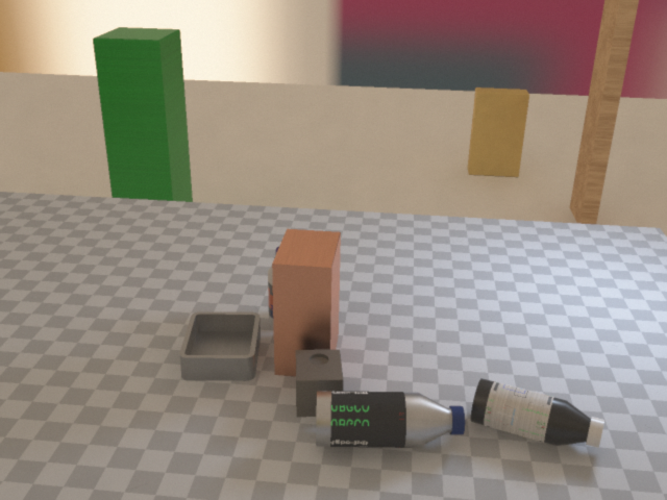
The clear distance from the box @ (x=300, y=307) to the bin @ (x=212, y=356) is 2.3 cm.
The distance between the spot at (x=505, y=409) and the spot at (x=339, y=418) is 18.1 cm.
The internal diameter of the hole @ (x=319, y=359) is 2.3 cm.
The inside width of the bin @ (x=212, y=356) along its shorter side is 7.8 cm.
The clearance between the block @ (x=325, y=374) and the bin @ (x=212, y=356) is 5.2 cm.
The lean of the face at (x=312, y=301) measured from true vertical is 0°.
